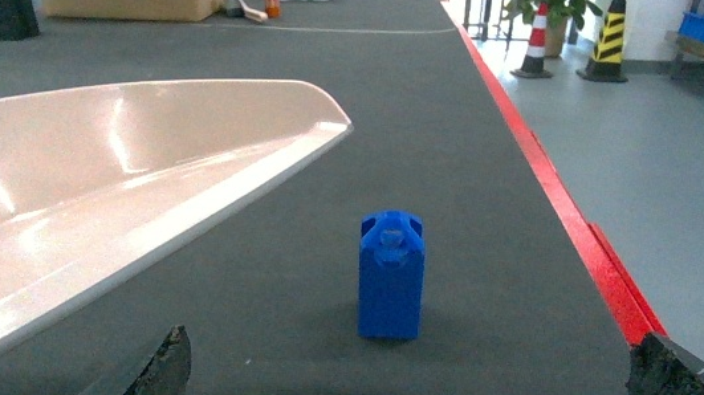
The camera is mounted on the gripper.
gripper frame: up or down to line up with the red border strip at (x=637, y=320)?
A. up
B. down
B.
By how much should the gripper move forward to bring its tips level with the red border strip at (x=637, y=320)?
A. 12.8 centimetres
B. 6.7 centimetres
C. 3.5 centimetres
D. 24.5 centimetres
D.
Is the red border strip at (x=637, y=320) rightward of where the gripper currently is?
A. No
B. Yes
B.
